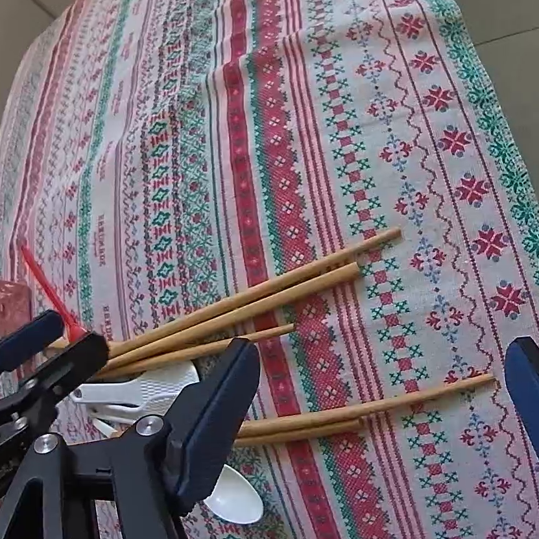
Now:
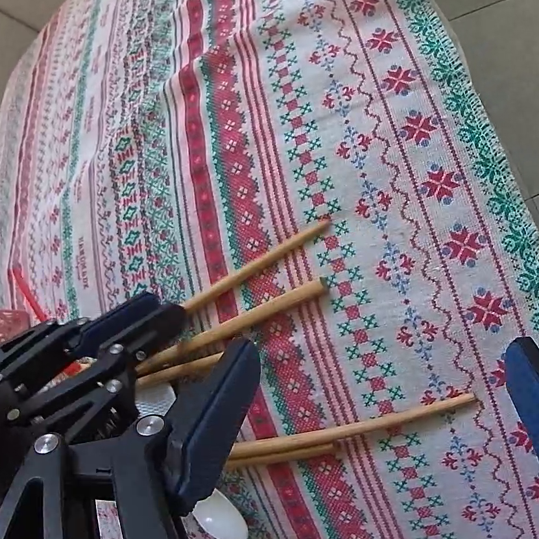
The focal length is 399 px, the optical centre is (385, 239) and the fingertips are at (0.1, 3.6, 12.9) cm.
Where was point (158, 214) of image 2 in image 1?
[193, 197]
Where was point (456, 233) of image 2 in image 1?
[484, 233]
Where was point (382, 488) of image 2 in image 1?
[401, 464]
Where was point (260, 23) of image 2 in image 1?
[309, 31]
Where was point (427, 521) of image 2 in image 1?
[442, 498]
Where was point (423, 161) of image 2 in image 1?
[458, 169]
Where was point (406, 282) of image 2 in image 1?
[437, 272]
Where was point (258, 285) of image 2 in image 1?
[294, 269]
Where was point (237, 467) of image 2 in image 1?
[254, 446]
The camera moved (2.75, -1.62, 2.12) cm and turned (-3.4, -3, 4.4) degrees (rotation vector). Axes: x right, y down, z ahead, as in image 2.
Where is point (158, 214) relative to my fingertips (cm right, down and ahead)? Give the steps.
Match in image 1: (193, 197)
Lens distortion: too large to triangulate
Depth ~ 22.2 cm
Right of the camera ~ -14.3 cm
Down from the camera ~ -1.6 cm
From the fingertips = (right, down, depth) - fingertips = (-14.3, -1.6, 22.2) - (0.1, 3.6, 12.9) = (-14.4, -5.2, 9.3) cm
Between the fingers? no
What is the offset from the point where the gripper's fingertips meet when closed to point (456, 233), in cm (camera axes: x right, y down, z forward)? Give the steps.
Match in image 1: (484, 233)
Lens distortion: small
Corrected for the turn = (484, 233) rotated by (3.4, 3, -4.4) degrees = (505, 200)
Shift in x = 505 - 456 = 49 px
Pixels from centre = 505 - 385 = 120 px
Depth = (focal length * move right - pixels from centre * move ahead) / shift = (399 * 2.75 - 120 * 2.12) / 49 = (1097.25 - 254.4) / 49 = 842.85 / 49 = 17.2 cm
Right of the camera = (x - centre x) * depth / focal length = (456 - 385) * 17.2 / 399 = 3.1 cm
Down from the camera = (y - centre y) * depth / focal length = (233 - 239) * 17.2 / 399 = -0.3 cm
From the fingertips = (right, down, depth) - fingertips = (3.1, -0.3, 17.2) - (0.1, 3.6, 12.9) = (3.0, -3.9, 4.3) cm
Between the fingers? no
